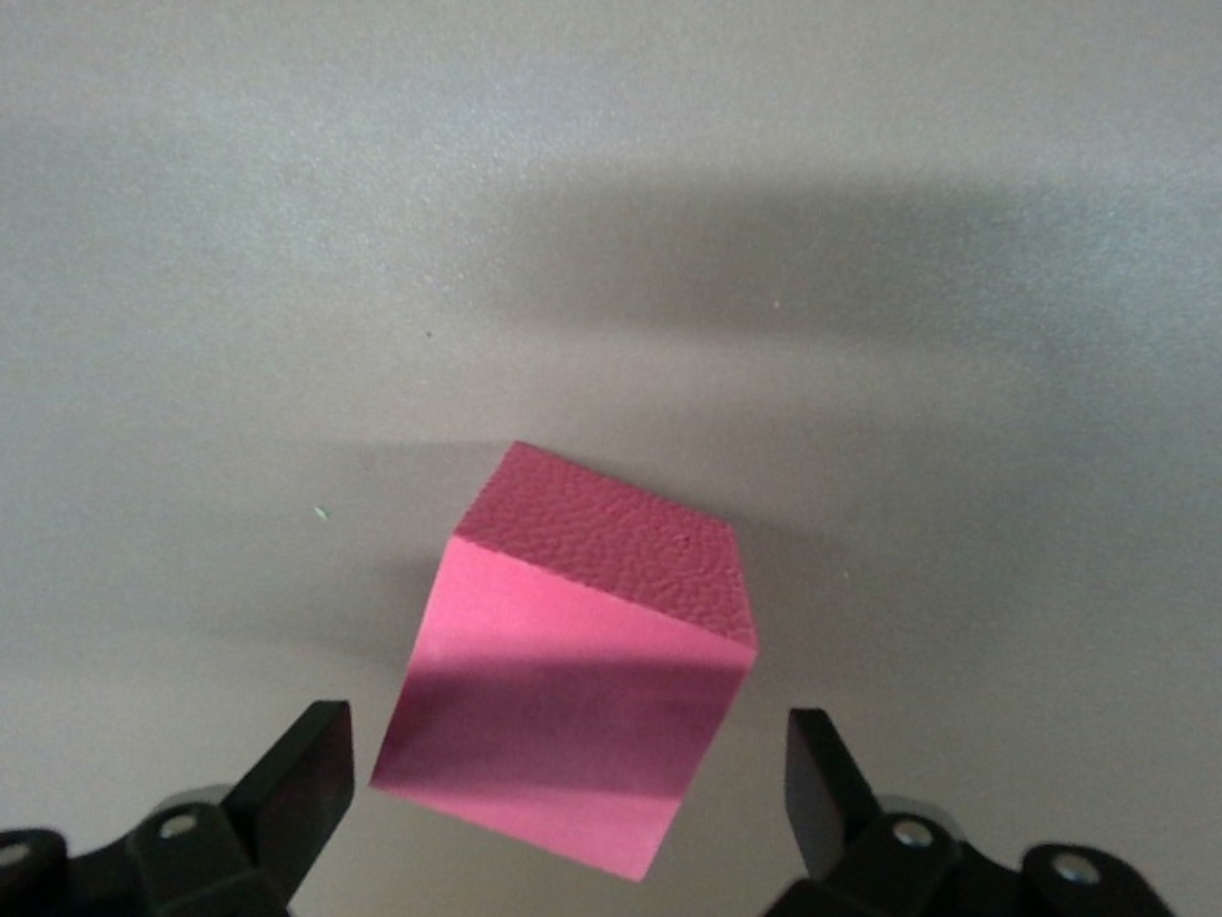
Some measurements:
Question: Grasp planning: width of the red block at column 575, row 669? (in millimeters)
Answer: 59mm.

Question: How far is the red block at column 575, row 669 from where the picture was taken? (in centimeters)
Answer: 13.8cm.

